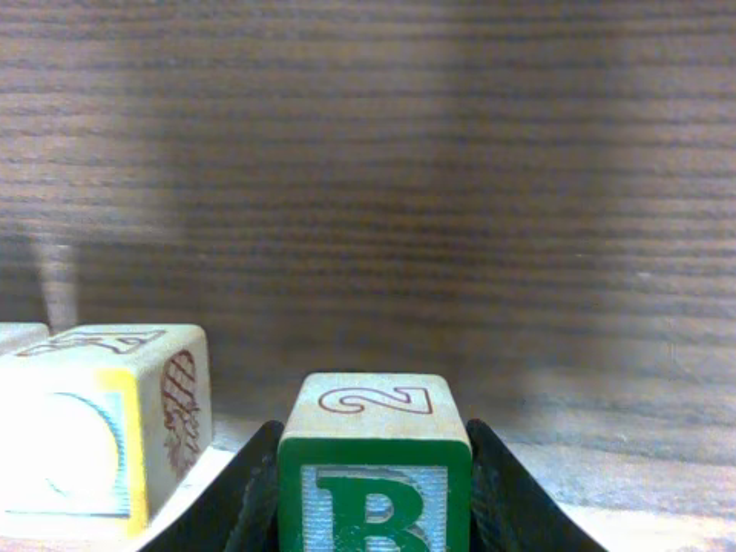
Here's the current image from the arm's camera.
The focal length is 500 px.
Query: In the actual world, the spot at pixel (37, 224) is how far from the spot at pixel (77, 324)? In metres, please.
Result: about 0.023 m
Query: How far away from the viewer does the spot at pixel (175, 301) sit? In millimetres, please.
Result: about 107 mm
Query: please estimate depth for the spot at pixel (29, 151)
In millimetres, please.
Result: about 104 mm
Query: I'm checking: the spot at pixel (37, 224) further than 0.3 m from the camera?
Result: no
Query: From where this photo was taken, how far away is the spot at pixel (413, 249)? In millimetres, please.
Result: about 103 mm
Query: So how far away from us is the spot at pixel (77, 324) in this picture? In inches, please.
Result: about 4.3 in
